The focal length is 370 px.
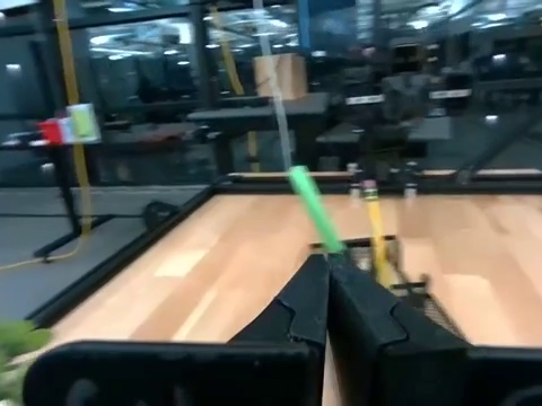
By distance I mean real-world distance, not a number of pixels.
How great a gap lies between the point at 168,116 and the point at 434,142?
3.084 meters

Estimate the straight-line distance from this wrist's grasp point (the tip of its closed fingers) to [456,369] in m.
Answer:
0.073

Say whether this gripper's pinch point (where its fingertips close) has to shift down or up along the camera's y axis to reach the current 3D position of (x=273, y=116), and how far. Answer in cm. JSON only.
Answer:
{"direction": "up", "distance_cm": 27.8}

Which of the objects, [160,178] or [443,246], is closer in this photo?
[443,246]

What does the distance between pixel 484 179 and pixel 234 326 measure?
0.593 metres

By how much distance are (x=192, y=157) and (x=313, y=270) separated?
383.7 centimetres

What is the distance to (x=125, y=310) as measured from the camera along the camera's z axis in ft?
1.439

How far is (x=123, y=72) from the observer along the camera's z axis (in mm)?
3742

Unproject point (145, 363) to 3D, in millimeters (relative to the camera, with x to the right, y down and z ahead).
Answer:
(-12, 15, 35)

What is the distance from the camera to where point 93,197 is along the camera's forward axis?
4.037 metres

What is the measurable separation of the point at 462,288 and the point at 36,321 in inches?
18.87

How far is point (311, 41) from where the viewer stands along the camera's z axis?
0.959m

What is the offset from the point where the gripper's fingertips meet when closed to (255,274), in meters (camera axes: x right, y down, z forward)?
(-0.036, 0.075, 0.379)

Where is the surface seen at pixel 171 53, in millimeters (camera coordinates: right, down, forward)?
(-952, -1435, 3570)

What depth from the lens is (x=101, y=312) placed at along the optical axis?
0.439 m

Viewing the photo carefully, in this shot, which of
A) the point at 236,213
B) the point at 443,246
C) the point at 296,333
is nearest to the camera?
the point at 296,333

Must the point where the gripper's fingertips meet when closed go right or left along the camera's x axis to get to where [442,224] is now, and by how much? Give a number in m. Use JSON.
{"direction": "right", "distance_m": 0.261}

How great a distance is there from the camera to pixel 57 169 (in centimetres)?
292.7

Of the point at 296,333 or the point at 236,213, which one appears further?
the point at 236,213

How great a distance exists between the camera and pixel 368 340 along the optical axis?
0.063 m

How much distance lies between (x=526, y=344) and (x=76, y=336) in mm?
452

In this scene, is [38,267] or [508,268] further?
[38,267]

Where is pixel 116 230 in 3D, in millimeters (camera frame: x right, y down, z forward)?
(-1306, 236, 3182)

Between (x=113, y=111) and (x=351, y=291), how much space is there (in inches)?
168.30

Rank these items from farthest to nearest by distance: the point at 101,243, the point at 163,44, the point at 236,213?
1. the point at 163,44
2. the point at 101,243
3. the point at 236,213

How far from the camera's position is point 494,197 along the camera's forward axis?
66.8 centimetres

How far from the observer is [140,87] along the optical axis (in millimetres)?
3746
